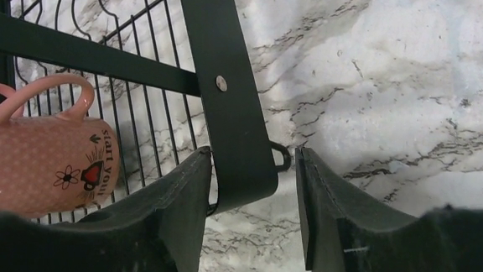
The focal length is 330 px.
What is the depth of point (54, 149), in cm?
20.4
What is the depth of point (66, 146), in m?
0.210
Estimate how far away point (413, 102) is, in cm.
16.9
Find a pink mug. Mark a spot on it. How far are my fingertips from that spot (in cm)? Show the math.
Where the fingertips would meet: at (258, 156), depth ≈ 14.9 cm
Pink mug: at (59, 159), depth ≈ 20.4 cm
Forward = object depth − fingertip depth = 20.4 − 14.9 = 5.5 cm
Right of the fingertips ≈ -12.7 cm
Down from the fingertips ≈ 0.9 cm
Straight-line distance = √(forward² + right² + down²) = √(5.5² + (-12.7)² + 0.9²) = 13.9 cm
